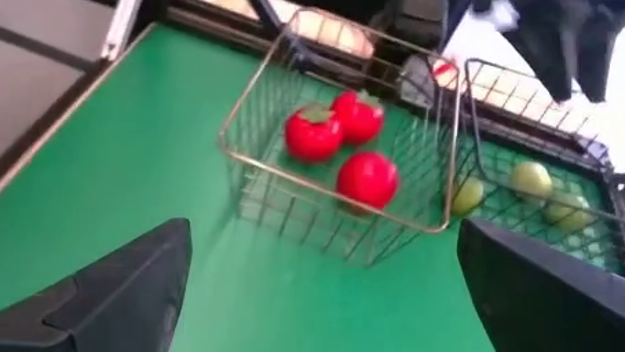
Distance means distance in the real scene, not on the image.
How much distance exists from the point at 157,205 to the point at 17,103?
26.1 cm

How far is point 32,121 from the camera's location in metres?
0.559

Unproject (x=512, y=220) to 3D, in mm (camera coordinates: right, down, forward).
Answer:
(279, 63, 632)

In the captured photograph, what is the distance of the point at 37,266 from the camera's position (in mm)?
441

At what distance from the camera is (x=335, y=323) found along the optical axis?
0.477m

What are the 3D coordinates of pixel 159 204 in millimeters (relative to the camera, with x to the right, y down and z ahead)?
(-181, 33, 518)

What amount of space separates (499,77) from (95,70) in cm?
67.7

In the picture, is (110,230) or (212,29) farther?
(212,29)

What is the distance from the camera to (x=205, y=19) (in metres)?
0.745

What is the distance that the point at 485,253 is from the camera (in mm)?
97

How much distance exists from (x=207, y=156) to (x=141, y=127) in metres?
0.099

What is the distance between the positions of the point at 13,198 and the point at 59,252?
0.091 meters

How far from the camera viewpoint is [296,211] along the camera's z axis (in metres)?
0.553

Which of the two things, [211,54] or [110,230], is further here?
[211,54]

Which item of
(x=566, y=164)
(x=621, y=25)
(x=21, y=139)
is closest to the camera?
(x=621, y=25)

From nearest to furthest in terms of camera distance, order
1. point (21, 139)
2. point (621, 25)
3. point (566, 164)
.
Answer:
point (621, 25) → point (21, 139) → point (566, 164)

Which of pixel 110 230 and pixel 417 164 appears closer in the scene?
pixel 110 230

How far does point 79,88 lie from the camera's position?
23.88 inches

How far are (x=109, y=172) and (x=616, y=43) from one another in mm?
536

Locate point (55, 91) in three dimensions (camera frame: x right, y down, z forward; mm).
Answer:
(-356, -117, 598)

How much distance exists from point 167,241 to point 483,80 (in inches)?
31.87

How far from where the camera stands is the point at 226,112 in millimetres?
636

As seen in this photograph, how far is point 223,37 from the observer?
730 millimetres
